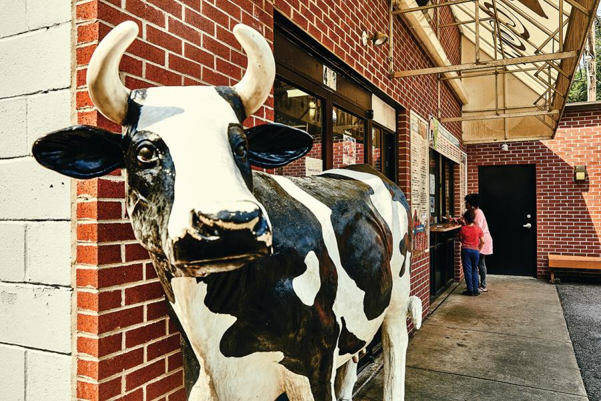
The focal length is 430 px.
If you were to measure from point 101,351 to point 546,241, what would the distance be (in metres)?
10.2

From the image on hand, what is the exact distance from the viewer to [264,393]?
1604mm

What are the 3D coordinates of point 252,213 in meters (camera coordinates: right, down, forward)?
(-0.11, 0.03, 1.01)

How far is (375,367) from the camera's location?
14.4 feet

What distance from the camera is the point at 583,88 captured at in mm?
27578

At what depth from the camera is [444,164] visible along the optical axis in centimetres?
887

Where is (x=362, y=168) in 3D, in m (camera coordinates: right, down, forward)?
(0.43, -0.22, 2.94)

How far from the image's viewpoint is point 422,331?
5641 mm

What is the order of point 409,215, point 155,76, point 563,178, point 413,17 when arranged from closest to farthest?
point 155,76 → point 409,215 → point 413,17 → point 563,178

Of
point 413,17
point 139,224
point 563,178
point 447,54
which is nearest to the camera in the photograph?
point 139,224

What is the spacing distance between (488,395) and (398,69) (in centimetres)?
352

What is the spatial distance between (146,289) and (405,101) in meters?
4.29

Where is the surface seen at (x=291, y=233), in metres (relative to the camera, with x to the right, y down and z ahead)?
(-0.03, 0.12, 1.59)

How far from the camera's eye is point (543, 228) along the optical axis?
9.69m

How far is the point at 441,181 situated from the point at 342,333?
709cm

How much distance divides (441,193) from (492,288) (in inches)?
84.5

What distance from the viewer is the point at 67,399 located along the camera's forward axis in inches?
66.2

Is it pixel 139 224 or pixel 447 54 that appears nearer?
pixel 139 224

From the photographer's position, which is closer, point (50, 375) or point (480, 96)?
point (50, 375)

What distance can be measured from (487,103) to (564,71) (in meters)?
4.98

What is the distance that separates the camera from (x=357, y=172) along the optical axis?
2787 mm

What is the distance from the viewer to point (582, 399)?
366 centimetres

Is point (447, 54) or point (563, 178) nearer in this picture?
point (447, 54)
